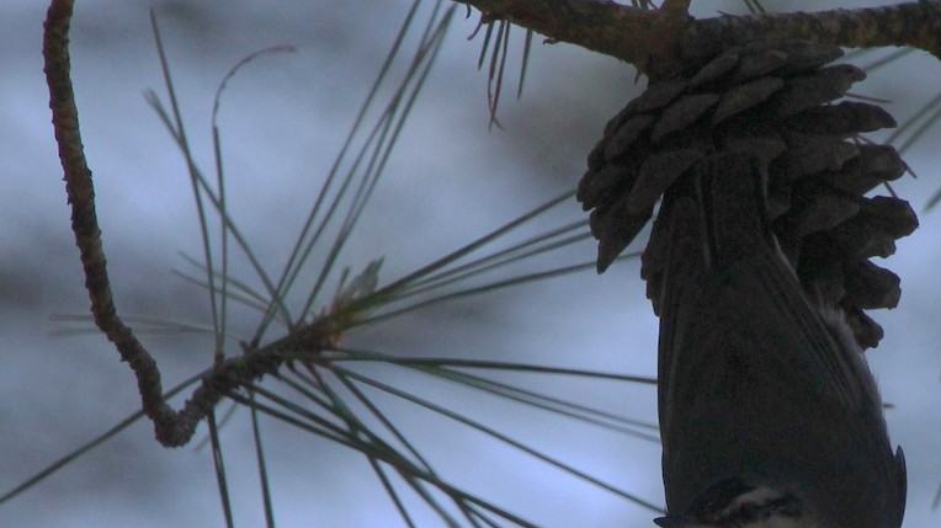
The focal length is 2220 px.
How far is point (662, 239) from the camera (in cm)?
45.0
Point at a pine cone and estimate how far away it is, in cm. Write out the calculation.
Location: (788, 156)
Edges: (611, 121), (915, 218)
Size in pixels = sqrt((915 - 611)^2 + (218 - 121)^2) = 319 px
Actual size ≈ 6.3 cm
Distance = focal length * actual size / size in pixels = 2220 * 6.3 / 319 = 43.8 cm
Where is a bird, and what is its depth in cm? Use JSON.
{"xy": [764, 411], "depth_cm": 45.7}
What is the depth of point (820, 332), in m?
0.46
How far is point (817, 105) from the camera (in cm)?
43.5
